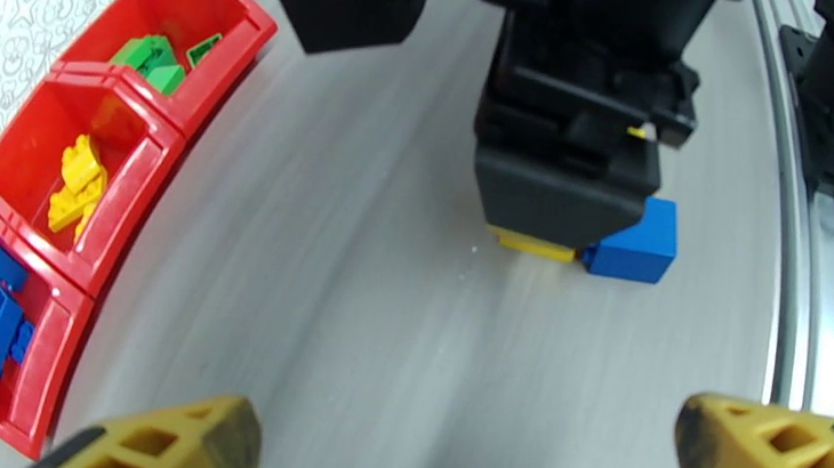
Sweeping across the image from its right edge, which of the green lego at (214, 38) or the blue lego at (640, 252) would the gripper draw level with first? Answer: The blue lego
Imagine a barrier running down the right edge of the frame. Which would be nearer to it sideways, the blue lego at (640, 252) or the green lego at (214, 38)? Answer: The blue lego
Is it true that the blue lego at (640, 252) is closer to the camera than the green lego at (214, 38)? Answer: Yes
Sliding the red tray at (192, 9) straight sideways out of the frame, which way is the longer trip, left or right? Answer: Right
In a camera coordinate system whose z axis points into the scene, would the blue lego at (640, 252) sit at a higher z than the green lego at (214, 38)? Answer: No
